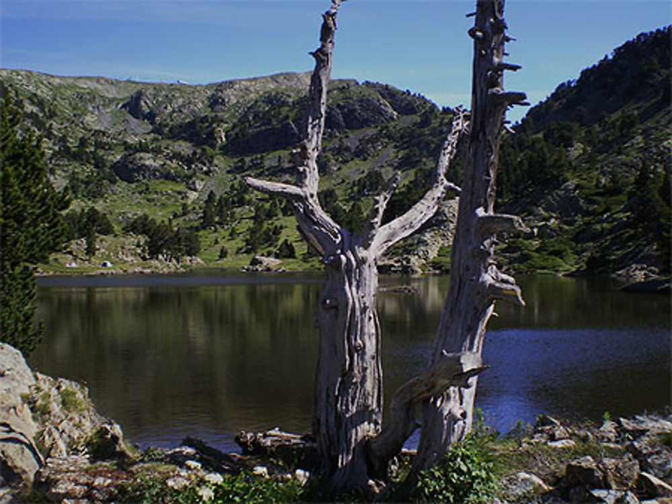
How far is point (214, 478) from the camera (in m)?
11.641
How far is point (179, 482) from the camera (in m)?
11.148
